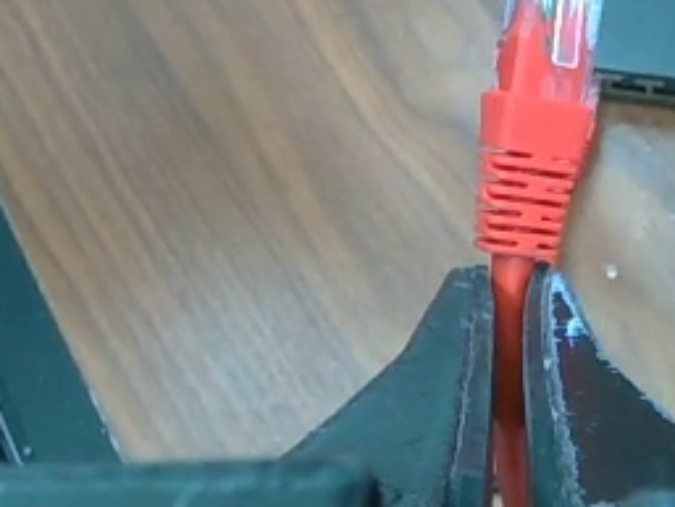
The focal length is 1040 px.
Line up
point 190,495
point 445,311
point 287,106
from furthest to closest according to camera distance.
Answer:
point 287,106, point 445,311, point 190,495

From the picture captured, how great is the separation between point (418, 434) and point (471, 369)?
0.063 feet

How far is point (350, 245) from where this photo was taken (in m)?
0.371

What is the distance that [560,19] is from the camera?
132 mm

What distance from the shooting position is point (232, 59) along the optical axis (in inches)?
16.09

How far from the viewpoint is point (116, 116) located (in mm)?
416

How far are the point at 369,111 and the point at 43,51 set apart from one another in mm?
142

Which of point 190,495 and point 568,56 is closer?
point 190,495

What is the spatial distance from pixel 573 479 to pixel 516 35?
7.2 centimetres

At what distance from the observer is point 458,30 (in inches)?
15.12

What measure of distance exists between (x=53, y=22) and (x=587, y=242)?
0.780ft

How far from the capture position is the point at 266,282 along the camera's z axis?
1.235 ft

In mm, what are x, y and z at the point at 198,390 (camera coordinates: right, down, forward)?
(-46, 46, 373)

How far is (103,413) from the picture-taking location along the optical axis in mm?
381

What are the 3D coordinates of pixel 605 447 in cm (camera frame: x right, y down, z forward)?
(2.2, 1.6, 8.4)

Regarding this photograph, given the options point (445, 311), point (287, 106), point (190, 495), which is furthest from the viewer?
point (287, 106)

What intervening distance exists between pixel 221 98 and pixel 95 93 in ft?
0.174

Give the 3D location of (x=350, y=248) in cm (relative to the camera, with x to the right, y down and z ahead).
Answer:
(0.5, -0.2, 37.1)

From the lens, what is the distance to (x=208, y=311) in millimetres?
380

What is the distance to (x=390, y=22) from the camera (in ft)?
1.292

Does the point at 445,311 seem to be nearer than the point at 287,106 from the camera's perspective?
Yes

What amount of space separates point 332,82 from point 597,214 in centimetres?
11.4
